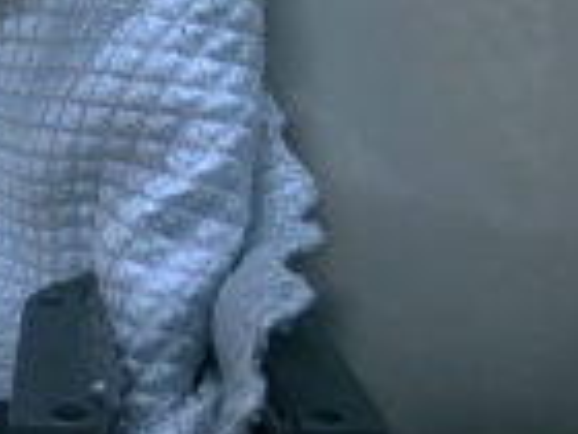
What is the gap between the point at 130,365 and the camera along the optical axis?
93 mm

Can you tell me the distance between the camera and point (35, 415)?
0.248 feet

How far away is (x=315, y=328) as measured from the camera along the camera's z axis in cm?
10.1

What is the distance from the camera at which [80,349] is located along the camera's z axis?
8.8 centimetres

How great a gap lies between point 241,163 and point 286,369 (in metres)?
0.023

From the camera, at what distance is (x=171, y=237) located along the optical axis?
0.316 feet

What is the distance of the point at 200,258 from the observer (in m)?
0.096

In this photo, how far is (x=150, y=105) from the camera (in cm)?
9.9

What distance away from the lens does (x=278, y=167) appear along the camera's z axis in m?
0.104

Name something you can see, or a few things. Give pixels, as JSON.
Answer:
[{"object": "cloth", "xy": [18, 101]}]

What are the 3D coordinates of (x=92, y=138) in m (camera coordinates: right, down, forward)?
(-0.022, -0.009, 0.101)

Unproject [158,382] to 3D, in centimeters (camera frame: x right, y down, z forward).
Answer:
(-1.3, 1.7, 9.2)
